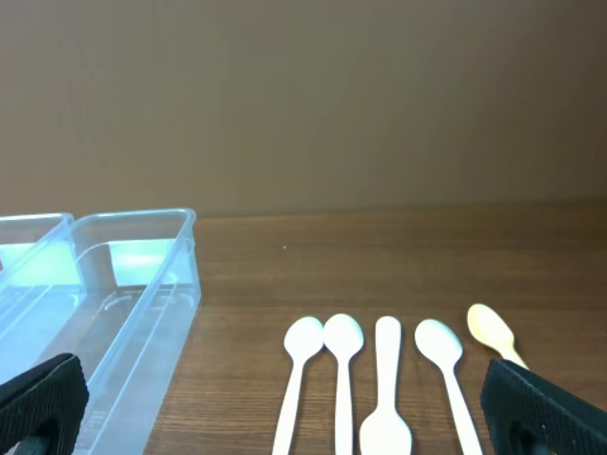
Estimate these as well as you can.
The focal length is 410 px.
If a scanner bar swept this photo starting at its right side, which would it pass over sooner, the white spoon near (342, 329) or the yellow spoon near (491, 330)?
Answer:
the yellow spoon
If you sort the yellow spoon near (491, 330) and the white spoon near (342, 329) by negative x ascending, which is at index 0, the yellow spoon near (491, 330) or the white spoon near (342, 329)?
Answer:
the yellow spoon
